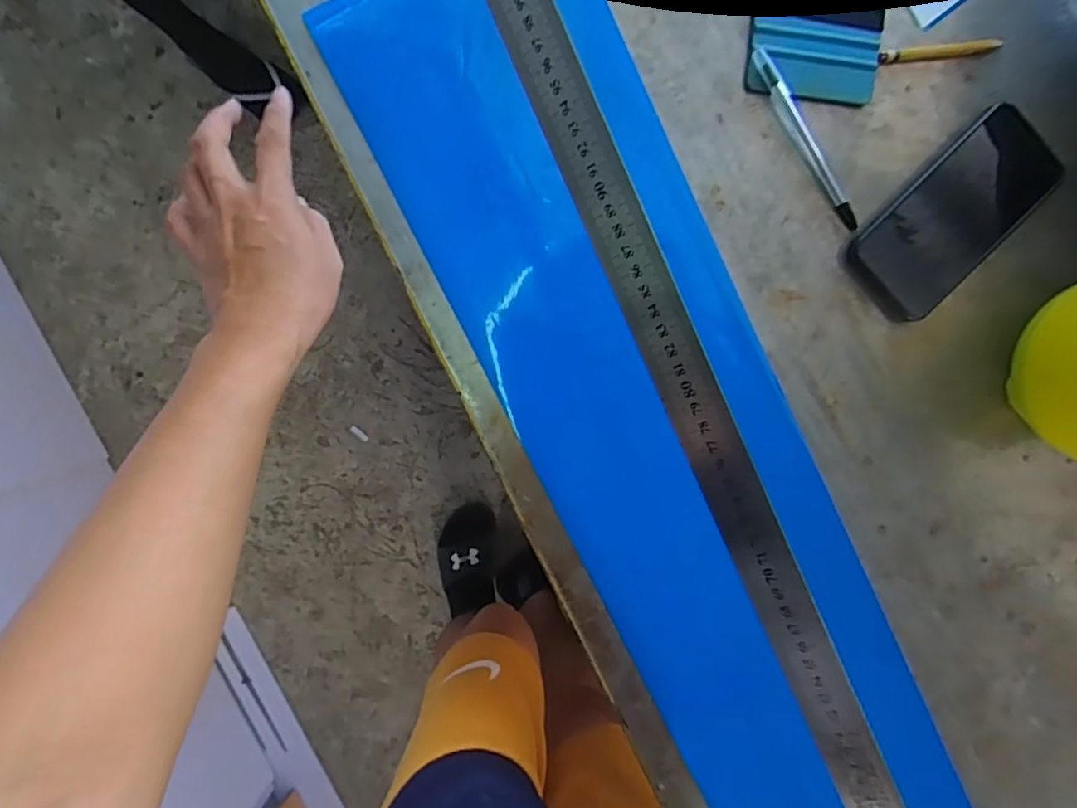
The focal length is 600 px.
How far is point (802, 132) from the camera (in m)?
0.440
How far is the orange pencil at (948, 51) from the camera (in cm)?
45.0
